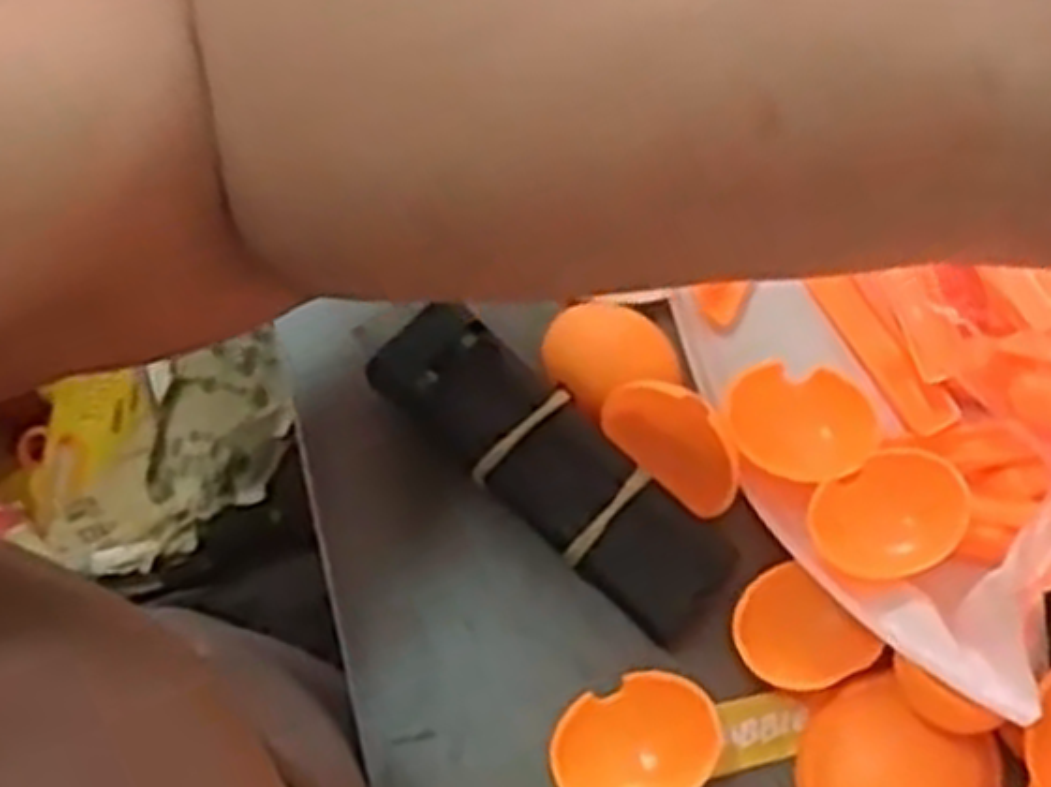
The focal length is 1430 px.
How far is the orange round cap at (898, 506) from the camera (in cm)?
38.6
